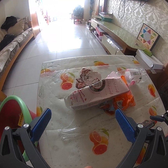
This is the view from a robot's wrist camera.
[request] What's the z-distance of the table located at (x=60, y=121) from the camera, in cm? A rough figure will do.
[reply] About 20cm from the camera.
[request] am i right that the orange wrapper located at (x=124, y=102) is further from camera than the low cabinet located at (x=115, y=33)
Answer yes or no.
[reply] No.
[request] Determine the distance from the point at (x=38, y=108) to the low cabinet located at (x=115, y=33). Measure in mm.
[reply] It's about 1075mm.
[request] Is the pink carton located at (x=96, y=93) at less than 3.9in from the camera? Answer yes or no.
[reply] No.
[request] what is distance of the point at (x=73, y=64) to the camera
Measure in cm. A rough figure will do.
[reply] That's 34cm.
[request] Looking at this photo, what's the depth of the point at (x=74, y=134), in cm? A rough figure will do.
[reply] Close to 18cm.
